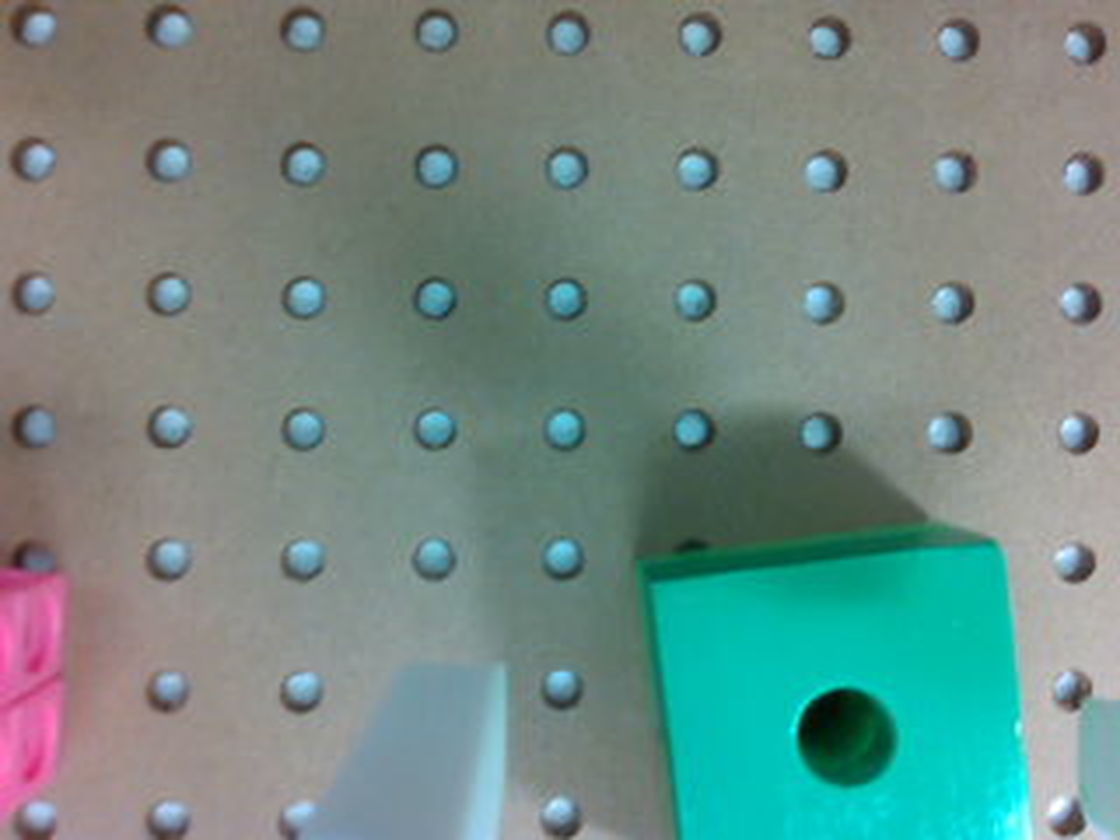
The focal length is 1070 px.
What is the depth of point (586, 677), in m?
0.211
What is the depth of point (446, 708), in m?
0.131
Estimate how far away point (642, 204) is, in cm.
21.0
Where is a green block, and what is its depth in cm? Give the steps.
Position in the image: (838, 687)
Edge pixels: (659, 718), (1013, 677)
Apparent span = √((1013 - 659)² + (718 - 677)²) = 356 px
Real span ≈ 6.0 cm
Depth = focal length × real span / apparent span = 1070 × 6.0 / 356 = 18.0 cm
